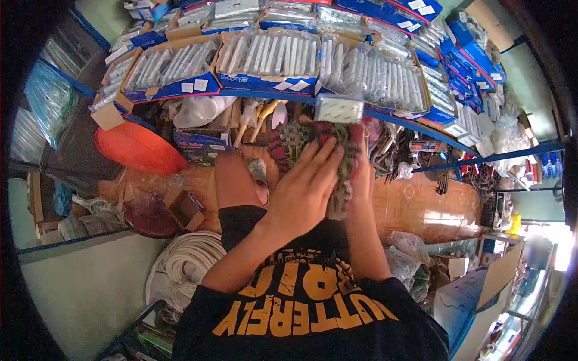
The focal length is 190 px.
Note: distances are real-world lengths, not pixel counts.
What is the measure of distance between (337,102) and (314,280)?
33.8 cm

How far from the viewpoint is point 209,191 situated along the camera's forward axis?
105.3 cm

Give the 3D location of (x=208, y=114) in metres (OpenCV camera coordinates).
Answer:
(-0.375, -0.301, 0.709)

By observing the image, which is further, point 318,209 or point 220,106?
point 220,106

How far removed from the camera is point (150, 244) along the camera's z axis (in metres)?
0.784

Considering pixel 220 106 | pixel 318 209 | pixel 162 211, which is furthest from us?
pixel 162 211

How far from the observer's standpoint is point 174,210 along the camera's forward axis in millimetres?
927

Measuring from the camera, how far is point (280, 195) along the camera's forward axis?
0.846 feet

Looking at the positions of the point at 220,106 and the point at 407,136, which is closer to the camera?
the point at 220,106

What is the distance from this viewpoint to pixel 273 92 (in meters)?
0.385

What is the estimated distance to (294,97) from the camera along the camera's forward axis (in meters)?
0.396

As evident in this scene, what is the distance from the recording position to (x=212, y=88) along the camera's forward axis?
361 mm

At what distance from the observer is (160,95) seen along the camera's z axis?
32.9cm

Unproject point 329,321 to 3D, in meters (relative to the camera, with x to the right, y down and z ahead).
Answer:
(0.050, 0.195, 0.205)

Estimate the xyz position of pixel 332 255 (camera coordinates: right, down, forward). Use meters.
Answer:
(0.103, 0.193, 0.463)

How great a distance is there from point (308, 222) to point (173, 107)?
834mm

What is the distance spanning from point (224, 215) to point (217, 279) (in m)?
0.240

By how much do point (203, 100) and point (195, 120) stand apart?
0.131m

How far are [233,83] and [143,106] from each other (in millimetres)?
665

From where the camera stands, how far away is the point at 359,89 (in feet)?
1.086

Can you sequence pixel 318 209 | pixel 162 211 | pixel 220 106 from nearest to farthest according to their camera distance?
pixel 318 209 → pixel 220 106 → pixel 162 211

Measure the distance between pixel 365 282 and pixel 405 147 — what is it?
3.086 ft
